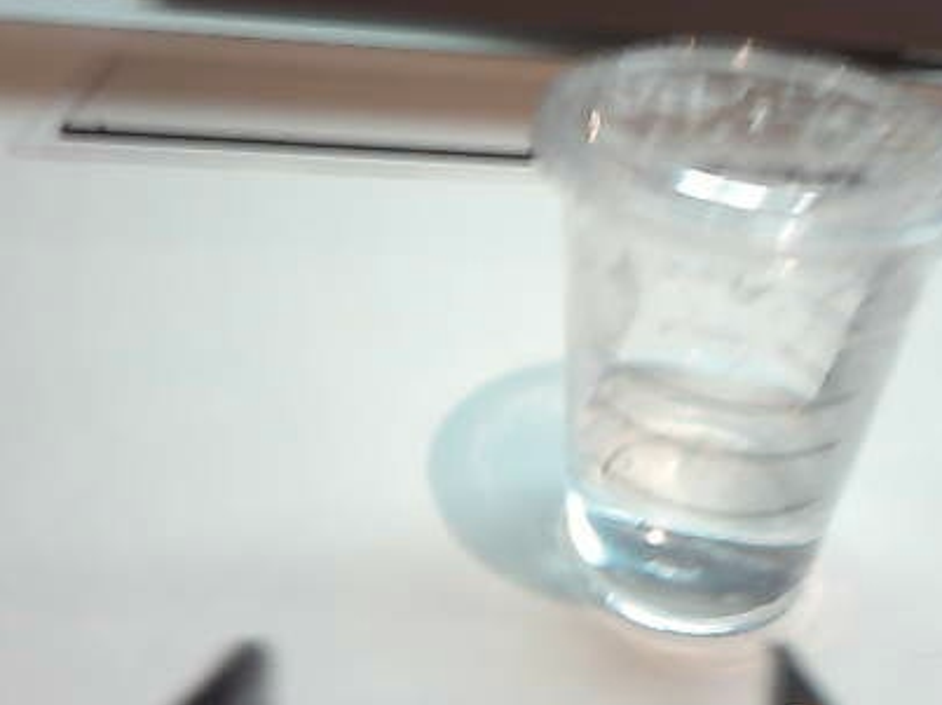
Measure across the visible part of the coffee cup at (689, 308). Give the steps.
True size ≈ 14.0 cm
Edge pixels: (569, 548), (816, 59)
Apparent size = √((816 − 569)² + (548 − 59)²) = 548 px
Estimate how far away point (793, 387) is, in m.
0.220
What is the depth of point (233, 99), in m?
0.520
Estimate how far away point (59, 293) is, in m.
0.361
